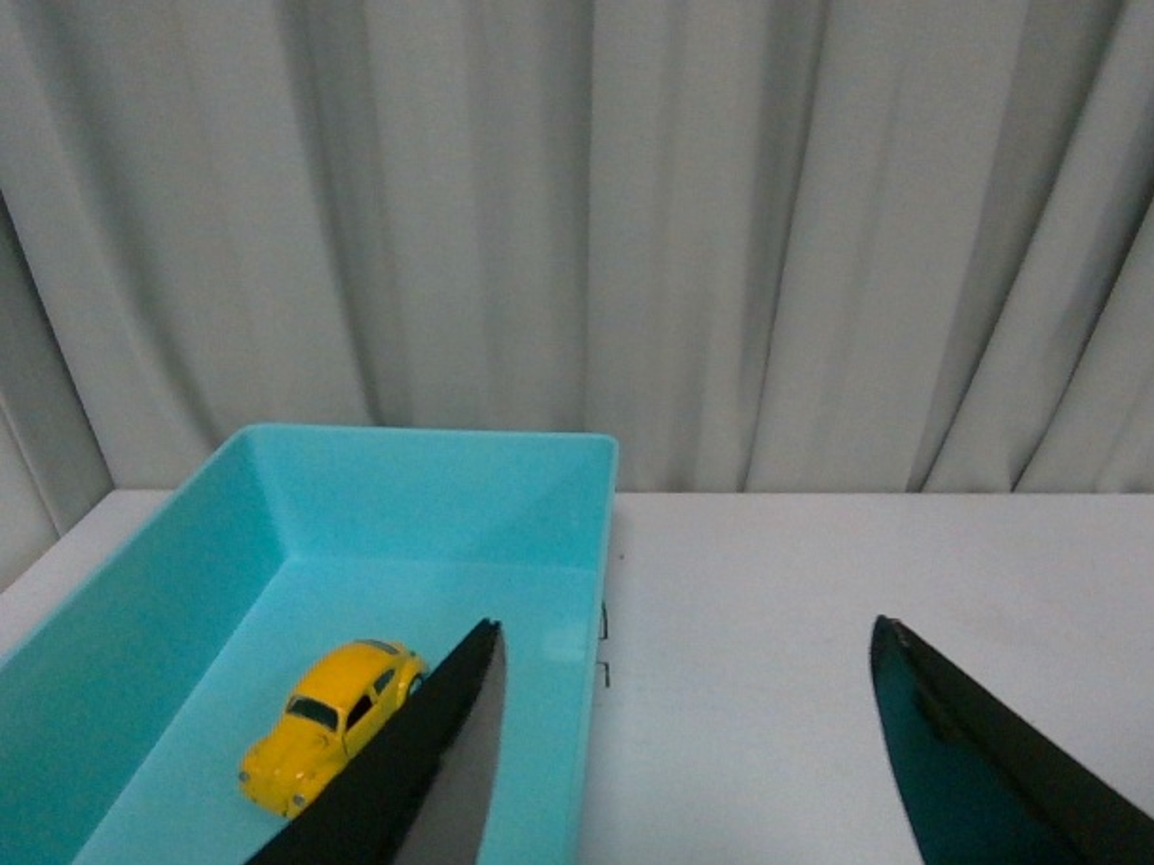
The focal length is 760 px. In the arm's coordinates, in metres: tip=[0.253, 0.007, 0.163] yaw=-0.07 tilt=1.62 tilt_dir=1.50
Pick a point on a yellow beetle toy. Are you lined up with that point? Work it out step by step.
Yellow beetle toy: at (327, 721)
Where the gripper would land if lowered straight down: below the picture
Gap right in the picture ≈ -0.136 m
Gap up in the picture ≈ 0.181 m
Picture right, in the arm's axes = (cos(yaw), sin(yaw)) = (cos(-0.07), sin(-0.07)) = (0.998, -0.070)
Picture up, in the arm's axes = (-sin(yaw), cos(yaw)) = (0.070, 0.998)
Move = gap right · picture right + gap up · picture up = -0.136 · (0.998, -0.070) + 0.181 · (0.070, 0.998) = (-0.123, 0.190) m
Target = tip + move = (0.253, 0.007) + (-0.123, 0.190) = (0.130, 0.197) m
Length of the move = √((-0.123)² + 0.190²) = 0.226 m
Lined up (within 0.02 m)? 0.226 ≥ 0.02, so no
